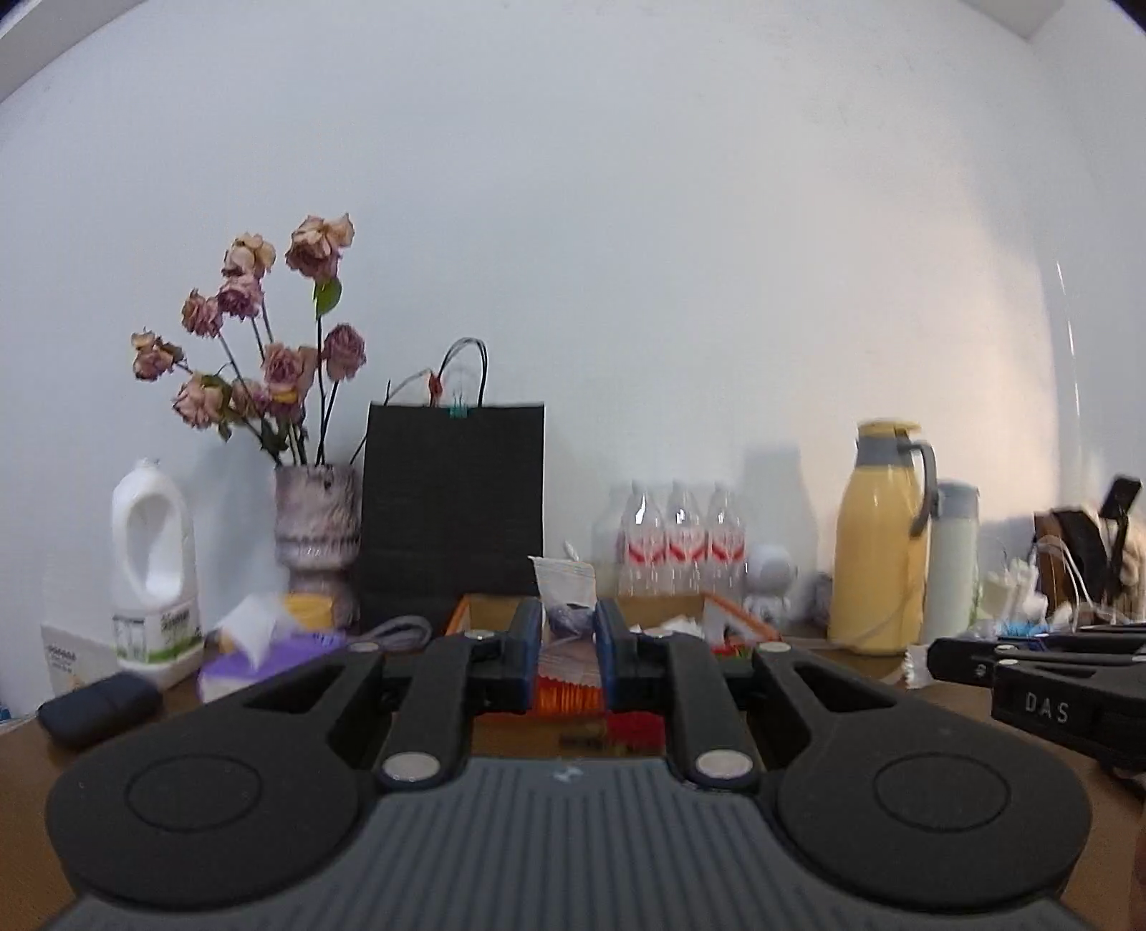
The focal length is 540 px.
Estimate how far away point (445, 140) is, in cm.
80.3
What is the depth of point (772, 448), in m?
0.826
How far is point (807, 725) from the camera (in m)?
0.065
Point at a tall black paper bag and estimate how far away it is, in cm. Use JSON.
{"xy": [451, 489], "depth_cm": 70.4}
